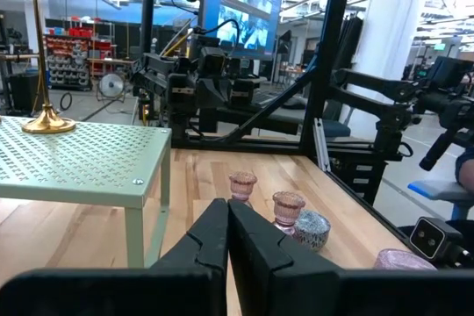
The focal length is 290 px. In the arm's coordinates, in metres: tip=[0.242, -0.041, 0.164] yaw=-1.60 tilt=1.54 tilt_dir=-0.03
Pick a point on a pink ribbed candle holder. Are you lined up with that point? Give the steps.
Pink ribbed candle holder: pixel (243, 179)
Where the gripper would land if it went straight down: below the picture
Offset right in the picture ≈ 0.053 m
Offset up in the picture ≈ 0.246 m
Picture right, in the arm's axes = (cos(yaw), sin(yaw)) = (cos(-1.60), sin(-1.60)) = (-0.029, -1.000)
Picture up, in the arm's axes = (-sin(yaw), cos(yaw)) = (1.000, -0.029)
Move = offset right × picture right + offset up × picture up = 0.053 × (-0.029, -1.000) + 0.246 × (1.000, -0.029) = (0.244, -0.060) m
New position = tip + move = (0.242, -0.041) + (0.244, -0.060) = (0.486, -0.101) m
Distance to move = √(0.244² + (-0.060)²) = 0.251 m
Lined up (within 0.02 m)? 0.251 ≥ 0.02, so no
